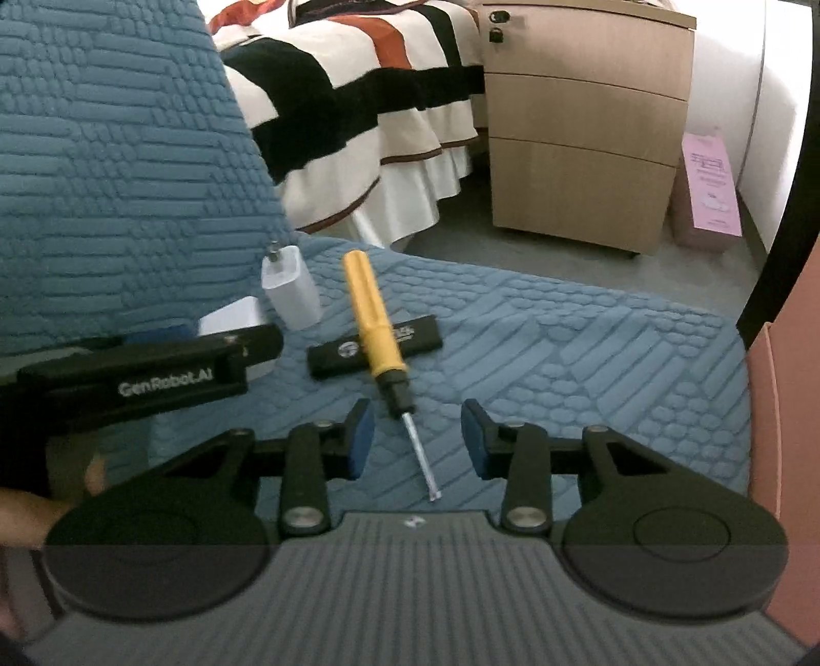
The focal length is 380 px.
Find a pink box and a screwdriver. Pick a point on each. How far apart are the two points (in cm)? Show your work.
Pink box: at (704, 200), depth ≈ 70.5 cm
Screwdriver: at (388, 368), depth ≈ 19.7 cm
Difference in the image plane ≈ 80.3 cm
Depth difference = 70.5 - 19.7 = 50.8 cm
Total distance = sqrt(difference in the image plane^2 + depth difference^2) = sqrt(80.3^2 + 50.8^2) = 95.0 cm
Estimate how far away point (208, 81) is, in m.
0.204
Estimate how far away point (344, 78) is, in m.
0.390
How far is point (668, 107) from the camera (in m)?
0.491
